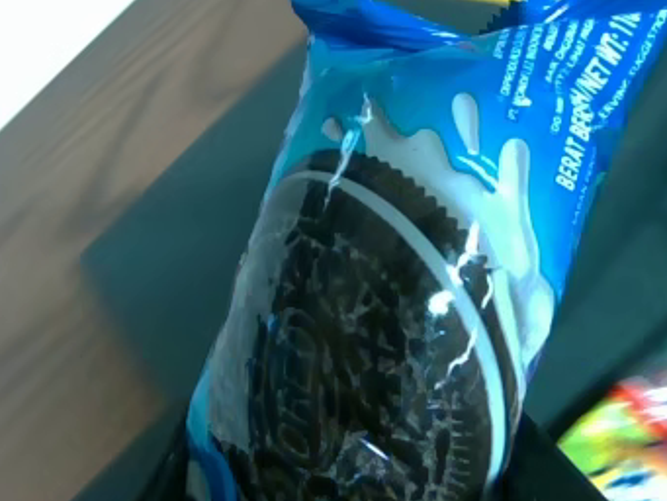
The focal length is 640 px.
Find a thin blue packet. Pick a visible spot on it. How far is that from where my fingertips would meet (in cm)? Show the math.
Where the fingertips would meet: at (328, 436), depth ≈ 9.5 cm
Thin blue packet: at (454, 130), depth ≈ 7.2 cm
Ahead = object depth - fingertip depth = 7.2 - 9.5 = -2.3 cm
Right of the fingertips ≈ 1.5 cm
Down from the fingertips ≈ -4.3 cm
Straight-line distance = √(ahead² + right² + down²) = √((-2.3)² + 1.5² + (-4.3)²) = 5.1 cm
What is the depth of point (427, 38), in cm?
8.6
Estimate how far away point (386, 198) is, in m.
0.07
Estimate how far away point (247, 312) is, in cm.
7.7
